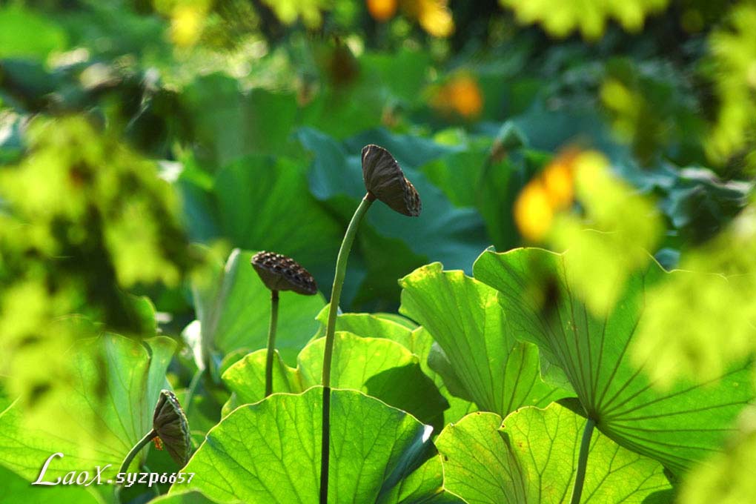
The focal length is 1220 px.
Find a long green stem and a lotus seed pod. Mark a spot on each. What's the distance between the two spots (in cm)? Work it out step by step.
Long green stem: pixel (271, 342), depth ≈ 153.7 cm
Lotus seed pod: pixel (173, 428), depth ≈ 140.5 cm
Difference across the image ≈ 13.5 cm
Depth difference = 153.7 - 140.5 = 13.2 cm
Distance = sqrt(difference across the image^2 + depth difference^2) = sqrt(13.5^2 + 13.2^2) = 18.9 cm
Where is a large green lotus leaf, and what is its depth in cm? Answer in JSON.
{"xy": [347, 373], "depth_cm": 153.5}
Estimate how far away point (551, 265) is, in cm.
142.9
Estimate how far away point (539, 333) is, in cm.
145.4
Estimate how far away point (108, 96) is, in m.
1.703
